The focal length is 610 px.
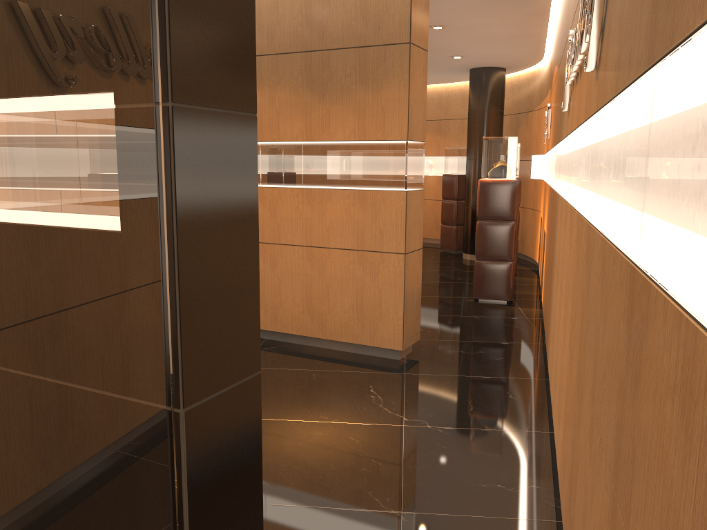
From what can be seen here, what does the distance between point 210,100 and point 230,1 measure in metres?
0.32

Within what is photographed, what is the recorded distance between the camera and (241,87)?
6.30 ft

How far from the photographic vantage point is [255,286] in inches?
81.8

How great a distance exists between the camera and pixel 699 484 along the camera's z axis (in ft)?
2.48

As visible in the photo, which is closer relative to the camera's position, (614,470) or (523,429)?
(614,470)

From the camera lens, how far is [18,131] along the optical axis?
120cm

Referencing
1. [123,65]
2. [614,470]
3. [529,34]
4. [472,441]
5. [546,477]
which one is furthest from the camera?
[529,34]

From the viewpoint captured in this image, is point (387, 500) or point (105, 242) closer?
point (105, 242)

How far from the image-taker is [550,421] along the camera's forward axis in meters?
4.03

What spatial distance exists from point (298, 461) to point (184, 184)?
2.18 meters

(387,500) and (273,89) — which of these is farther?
(273,89)

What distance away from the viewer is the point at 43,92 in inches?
49.6

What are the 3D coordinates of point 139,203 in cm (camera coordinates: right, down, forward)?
(-56, -16, 159)

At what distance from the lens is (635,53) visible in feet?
4.67

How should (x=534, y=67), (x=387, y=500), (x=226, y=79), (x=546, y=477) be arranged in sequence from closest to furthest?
(x=226, y=79)
(x=387, y=500)
(x=546, y=477)
(x=534, y=67)

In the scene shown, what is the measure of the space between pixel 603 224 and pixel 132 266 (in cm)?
137

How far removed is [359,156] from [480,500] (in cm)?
298

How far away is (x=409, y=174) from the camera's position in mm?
4991

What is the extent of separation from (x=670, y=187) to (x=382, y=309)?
166 inches

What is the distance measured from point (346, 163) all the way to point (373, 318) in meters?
1.34

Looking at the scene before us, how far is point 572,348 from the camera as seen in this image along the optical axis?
2666 mm

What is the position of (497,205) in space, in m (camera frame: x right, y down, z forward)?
(1.72, -0.70, 7.31)

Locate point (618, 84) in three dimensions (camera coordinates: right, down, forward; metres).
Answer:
(0.73, -0.50, 1.68)
